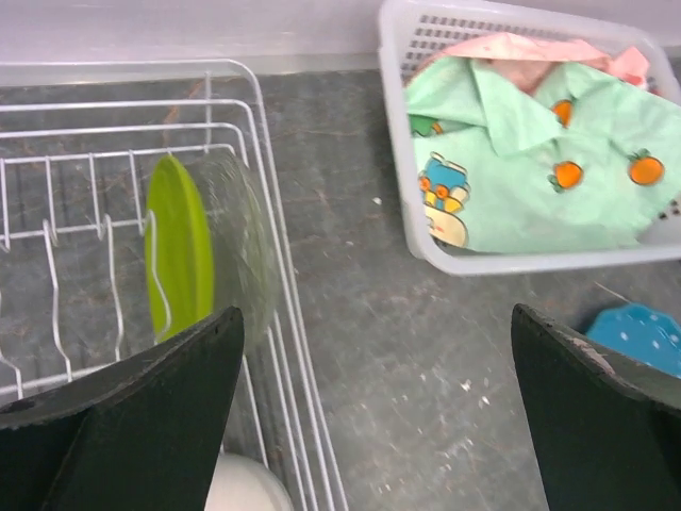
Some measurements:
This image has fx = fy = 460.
sideways move to the white dish rack seen at (37,218) - left by 27cm
